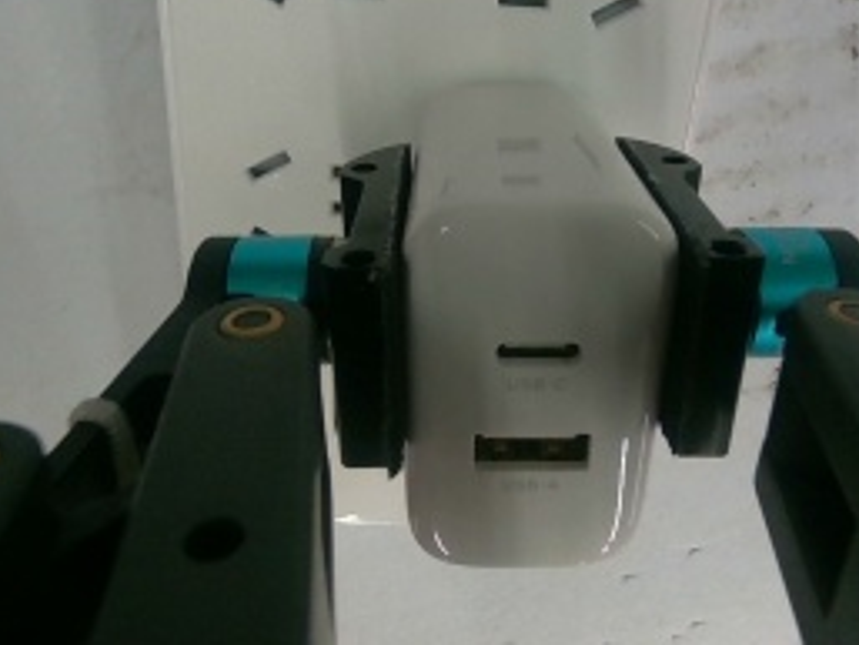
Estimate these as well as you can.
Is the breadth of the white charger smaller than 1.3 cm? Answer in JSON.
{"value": false}
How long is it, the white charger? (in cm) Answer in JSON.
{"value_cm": 7.0}
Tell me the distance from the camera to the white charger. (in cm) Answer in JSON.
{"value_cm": 8.0}
